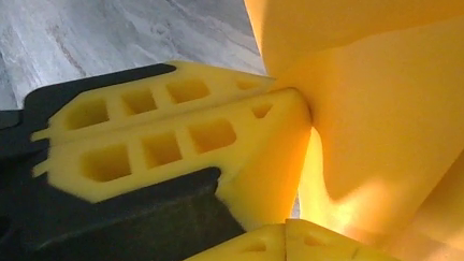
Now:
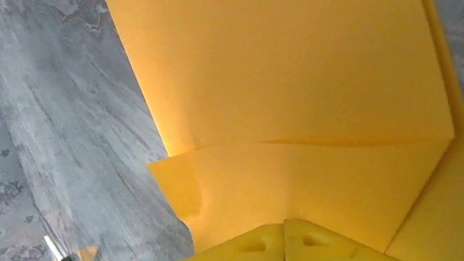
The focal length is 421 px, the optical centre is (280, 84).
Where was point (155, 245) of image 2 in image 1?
hidden
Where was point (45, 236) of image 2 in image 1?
hidden
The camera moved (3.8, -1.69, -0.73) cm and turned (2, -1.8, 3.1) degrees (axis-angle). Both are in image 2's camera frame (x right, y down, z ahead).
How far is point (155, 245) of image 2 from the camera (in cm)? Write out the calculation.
In image 1: hidden, so can't triangulate
Depth ≈ 18.8 cm
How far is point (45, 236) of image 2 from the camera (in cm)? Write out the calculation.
In image 1: hidden, so can't triangulate
Depth ≈ 67.8 cm
